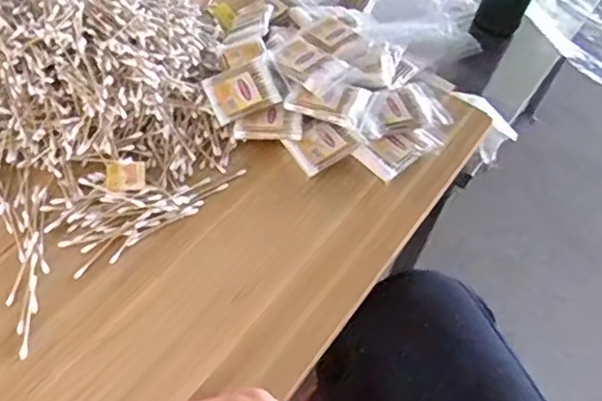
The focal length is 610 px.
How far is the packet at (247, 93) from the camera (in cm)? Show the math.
Edge pixels: (210, 105), (274, 77)
Real size: about 7.9 cm
Size in pixels = sqrt((274 - 210)^2 + (105 - 77)^2) = 70 px
Distance = focal length * real size / size in pixels = 610 * 7.9 / 70 = 68.8 cm
